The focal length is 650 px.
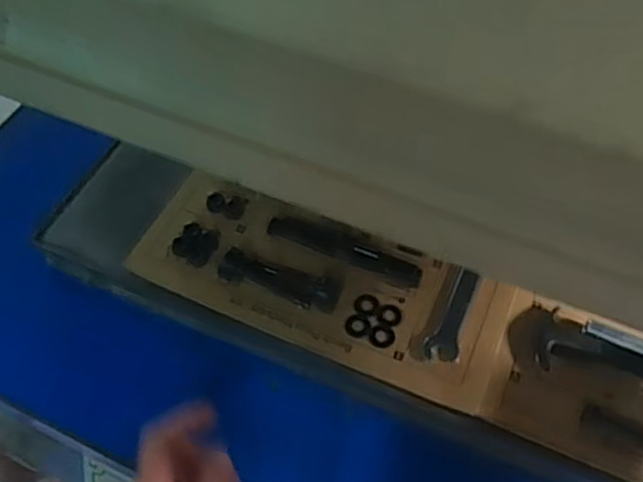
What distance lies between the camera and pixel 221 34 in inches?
6.61

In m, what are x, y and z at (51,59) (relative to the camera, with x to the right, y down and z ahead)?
(-0.086, -0.058, 0.207)

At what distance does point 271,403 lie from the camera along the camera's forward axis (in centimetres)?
53.2

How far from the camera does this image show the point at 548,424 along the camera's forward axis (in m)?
0.491

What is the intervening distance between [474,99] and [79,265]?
514 millimetres

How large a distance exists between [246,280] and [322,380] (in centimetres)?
10.7

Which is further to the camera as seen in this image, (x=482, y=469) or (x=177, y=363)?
(x=177, y=363)

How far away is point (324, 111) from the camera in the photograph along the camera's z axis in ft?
0.567

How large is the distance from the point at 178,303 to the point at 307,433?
0.519 feet

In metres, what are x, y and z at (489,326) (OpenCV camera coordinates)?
(0.135, 0.069, 0.528)

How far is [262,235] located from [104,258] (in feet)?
0.464

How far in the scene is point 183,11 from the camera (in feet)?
0.554

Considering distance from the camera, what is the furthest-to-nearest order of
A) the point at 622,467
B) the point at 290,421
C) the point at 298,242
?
the point at 298,242 → the point at 290,421 → the point at 622,467

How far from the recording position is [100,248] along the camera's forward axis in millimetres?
584

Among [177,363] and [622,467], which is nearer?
[622,467]

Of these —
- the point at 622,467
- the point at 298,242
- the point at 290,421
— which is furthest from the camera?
the point at 298,242

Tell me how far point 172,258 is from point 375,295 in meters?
0.179

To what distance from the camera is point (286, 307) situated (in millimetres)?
545

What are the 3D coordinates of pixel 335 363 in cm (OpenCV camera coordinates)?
(1.1, 9.8, 52.2)

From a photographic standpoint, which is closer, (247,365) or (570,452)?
(570,452)

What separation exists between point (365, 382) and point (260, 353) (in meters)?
0.091

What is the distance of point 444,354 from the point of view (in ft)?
1.692

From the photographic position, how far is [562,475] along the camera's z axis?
1.578ft
